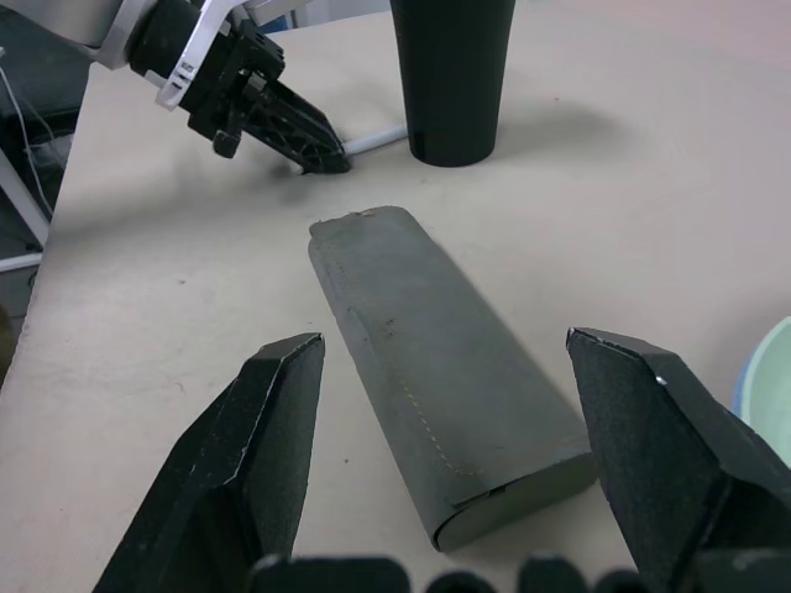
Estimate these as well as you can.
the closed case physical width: 55 millimetres
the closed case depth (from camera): 166 millimetres
